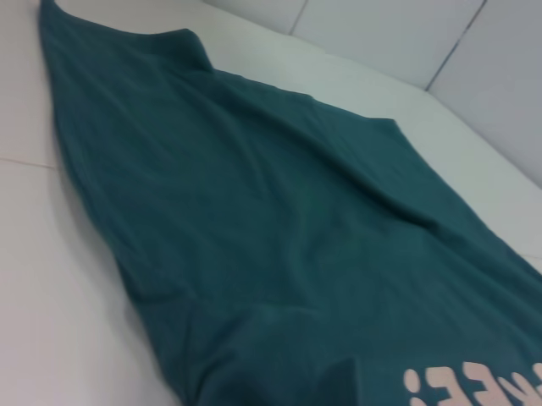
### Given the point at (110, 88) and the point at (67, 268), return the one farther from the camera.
The point at (110, 88).

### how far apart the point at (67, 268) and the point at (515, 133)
956mm.

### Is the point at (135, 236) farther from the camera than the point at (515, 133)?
No.

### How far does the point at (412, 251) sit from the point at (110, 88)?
298mm.

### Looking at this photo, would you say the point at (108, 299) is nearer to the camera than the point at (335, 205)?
Yes.

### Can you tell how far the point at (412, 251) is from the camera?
460mm.

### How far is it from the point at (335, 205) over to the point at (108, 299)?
256mm.

